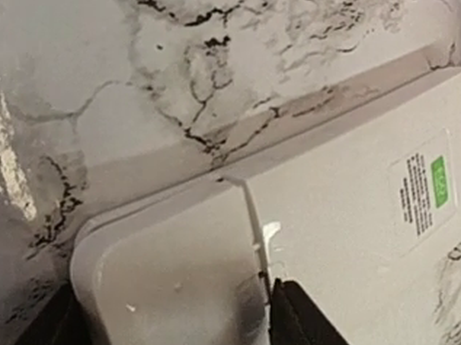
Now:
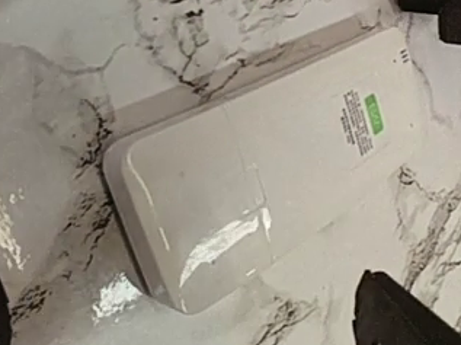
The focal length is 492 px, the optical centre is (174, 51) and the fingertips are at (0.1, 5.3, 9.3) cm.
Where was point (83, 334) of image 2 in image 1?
out of view
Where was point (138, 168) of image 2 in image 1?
[116, 283]
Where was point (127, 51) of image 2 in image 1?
[114, 91]
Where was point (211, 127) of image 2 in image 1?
[224, 217]
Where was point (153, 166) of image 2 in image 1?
[137, 280]
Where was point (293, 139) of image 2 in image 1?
[333, 223]
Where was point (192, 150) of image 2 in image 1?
[195, 253]
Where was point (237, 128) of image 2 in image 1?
[261, 215]
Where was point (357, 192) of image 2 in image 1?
[406, 280]
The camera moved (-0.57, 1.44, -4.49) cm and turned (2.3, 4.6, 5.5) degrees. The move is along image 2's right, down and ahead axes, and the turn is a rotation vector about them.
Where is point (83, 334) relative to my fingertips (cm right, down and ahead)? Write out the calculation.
Match in image 1: out of view, so can't triangulate
Depth ≈ 12.5 cm
Right of the camera ≈ -2.7 cm
Down from the camera ≈ 8.2 cm
From the fingertips = (right, down, depth) − fingertips = (-2.7, 8.2, 12.5) − (0.1, 5.3, 9.3) = (-2.8, 2.9, 3.2) cm
Between the fingers? no
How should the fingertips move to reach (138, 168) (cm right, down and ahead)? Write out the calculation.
Match in image 1: (116, 283)
Lens distortion: significant, but it mostly cancels in the depth
Corrected for the turn = (116, 283) rotated by (-2.3, -4.6, -5.5) degrees = (98, 317)
Disparity in y = 317 − 168 = 149 px
Pixels from centre = 317 − 51 = 266 px
Depth = (focal length × move down − pixels from centre × move ahead) ÷ disparity = (492 × 1.44 − 266 × (-4.49)) ÷ 149 = (708.48 − (-1194.34)) ÷ 149 = 1902.82 ÷ 149 = 12.8 cm
Right of the camera = (x − centre x) × depth ÷ focal length = (138 − 174) × 12.8 ÷ 492 = -0.9 cm
Down from the camera = (y − centre y) × depth ÷ focal length = (168 − 51) × 12.8 ÷ 492 = 3.0 cm
From the fingertips = (right, down, depth) − fingertips = (-0.9, 3.0, 12.8) − (0.1, 5.3, 9.3) = (-1.0, -2.3, 3.5) cm
Between the fingers? no
